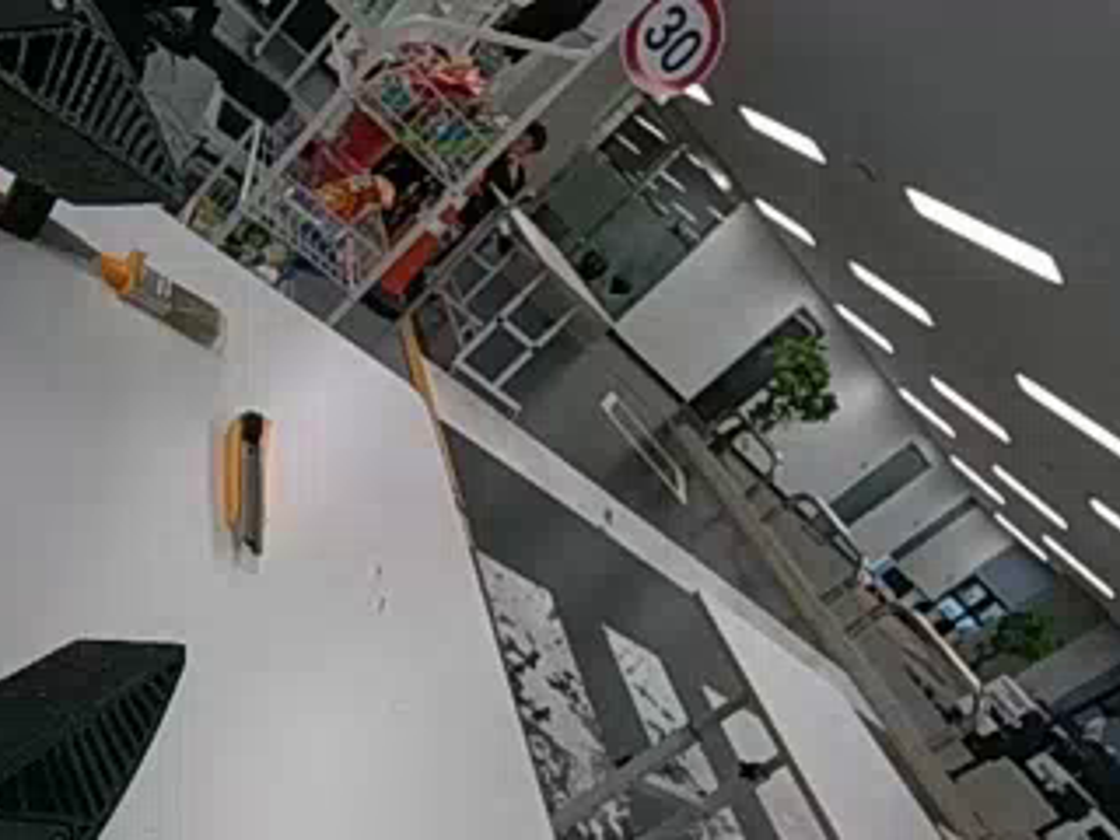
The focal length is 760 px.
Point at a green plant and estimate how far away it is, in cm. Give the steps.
Position in the image: (799, 397)
Opposite edges: (778, 339), (794, 418)
Apparent size = sqrt((794 - 778)^2 + (418 - 339)^2) = 81 px
True size: about 76.1 cm
Distance from the camera = focal length * true size / apparent size = 760 * 76.1 / 81 = 714.0 cm
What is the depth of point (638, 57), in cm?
328.9
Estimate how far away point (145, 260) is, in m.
0.665
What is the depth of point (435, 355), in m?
3.859
